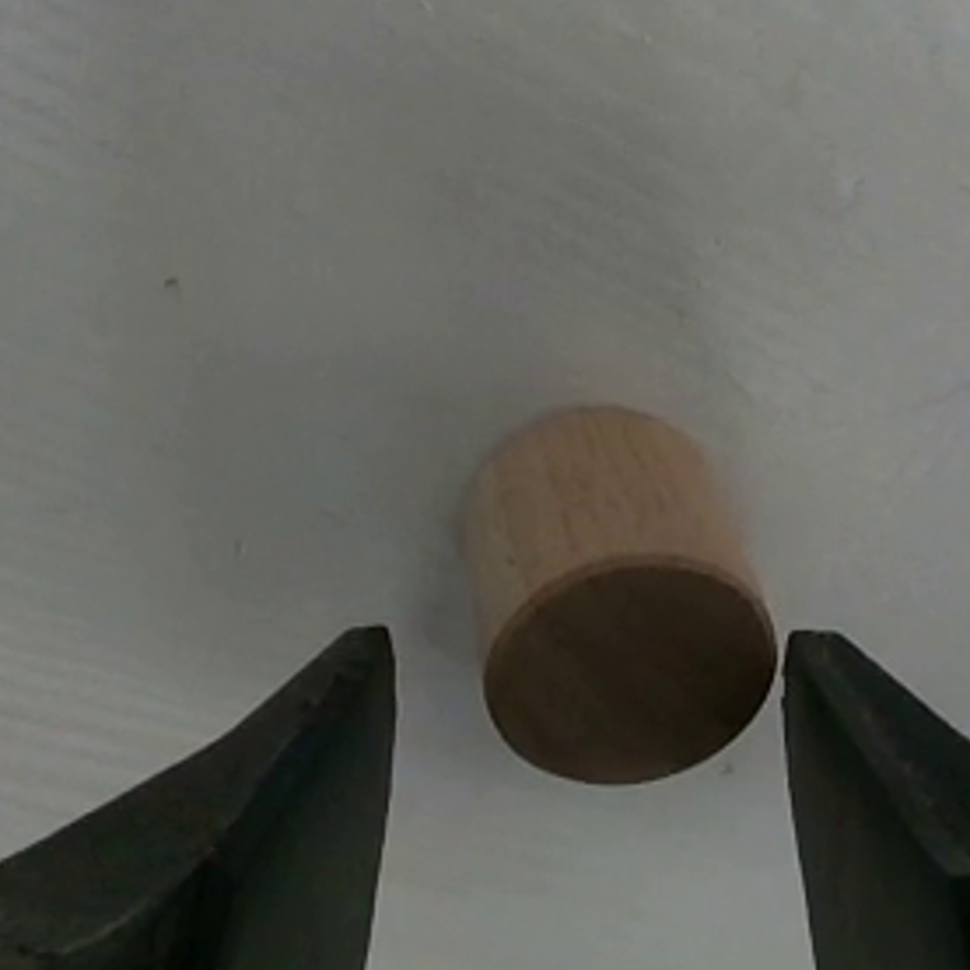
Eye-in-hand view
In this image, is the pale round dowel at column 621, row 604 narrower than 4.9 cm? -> Yes.
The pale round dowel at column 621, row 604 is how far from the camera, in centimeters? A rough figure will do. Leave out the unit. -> 13
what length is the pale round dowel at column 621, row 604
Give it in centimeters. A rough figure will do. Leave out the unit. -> 4
